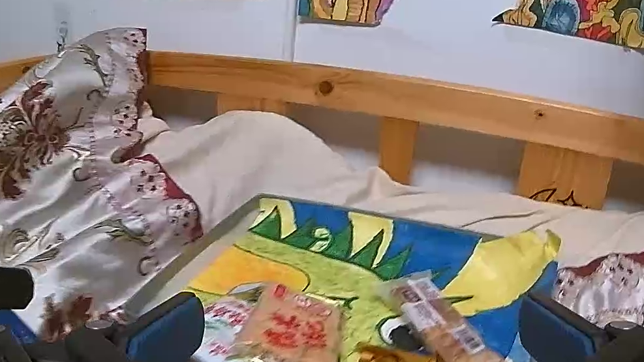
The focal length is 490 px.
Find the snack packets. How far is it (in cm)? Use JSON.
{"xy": [290, 332], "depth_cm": 37.0}
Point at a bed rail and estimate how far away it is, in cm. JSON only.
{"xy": [421, 111], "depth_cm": 62.6}
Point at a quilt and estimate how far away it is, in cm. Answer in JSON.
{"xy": [16, 173], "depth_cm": 48.6}
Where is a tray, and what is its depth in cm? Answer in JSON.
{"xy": [224, 244], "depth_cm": 54.4}
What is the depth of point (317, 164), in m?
0.640
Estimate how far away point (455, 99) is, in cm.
60.6
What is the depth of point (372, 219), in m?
0.560
